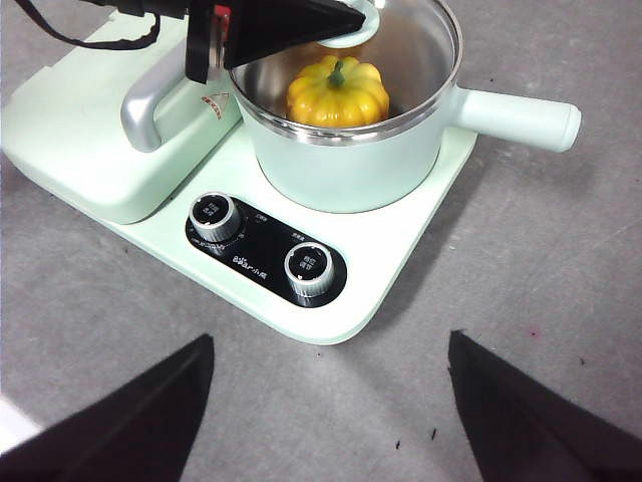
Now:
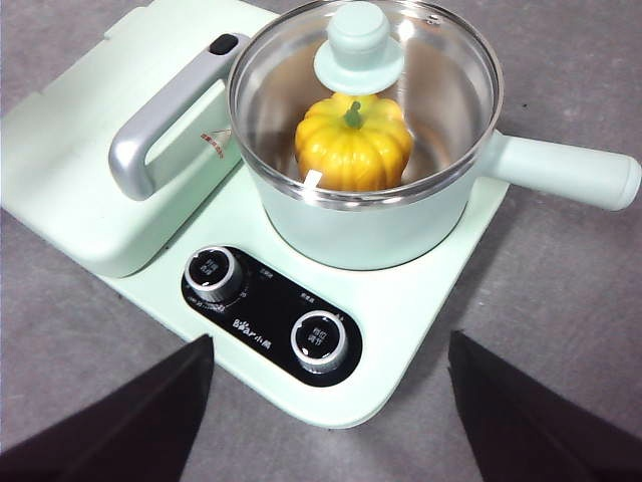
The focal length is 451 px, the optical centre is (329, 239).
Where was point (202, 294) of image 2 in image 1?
[204, 234]
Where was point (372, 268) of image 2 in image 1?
[355, 211]
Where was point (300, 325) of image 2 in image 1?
[292, 254]
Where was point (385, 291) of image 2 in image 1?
[367, 230]
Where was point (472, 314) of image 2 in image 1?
[445, 257]
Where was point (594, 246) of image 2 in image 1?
[552, 197]
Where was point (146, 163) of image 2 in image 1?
[154, 119]
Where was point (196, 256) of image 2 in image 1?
[199, 200]
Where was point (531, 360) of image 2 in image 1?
[496, 293]
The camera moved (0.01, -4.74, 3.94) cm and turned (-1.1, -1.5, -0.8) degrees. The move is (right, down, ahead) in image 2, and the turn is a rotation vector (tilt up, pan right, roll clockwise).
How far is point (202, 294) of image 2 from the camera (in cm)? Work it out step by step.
In image 1: (204, 234)
Lens distortion: small
Without the rotation = (204, 234) rotated by (1.1, 1.5, 0.8) degrees = (217, 224)
Disparity in y = 224 - 294 = -70 px
Pixels from centre = 224 - 239 = -15 px
Depth = (focal length × move down - pixels from centre × move ahead) / disparity = (451 × (-4.74) - (-15) × 3.94) / (-70) = (-2137.74 - (-59.1)) / (-70) = -2078.64 / (-70) = 29.7 cm
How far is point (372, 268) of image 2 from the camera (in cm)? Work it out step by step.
In image 1: (355, 211)
Lens distortion: small
Without the rotation = (355, 211) rotated by (1.1, 1.5, 0.8) degrees = (367, 203)
Disparity in y = 203 - 268 = -65 px
Pixels from centre = 203 - 239 = -36 px
Depth = (focal length × move down - pixels from centre × move ahead) / disparity = (451 × (-4.74) - (-36) × 3.94) / (-65) = (-2137.74 - (-141.84)) / (-65) = -1995.9 / (-65) = 30.7 cm
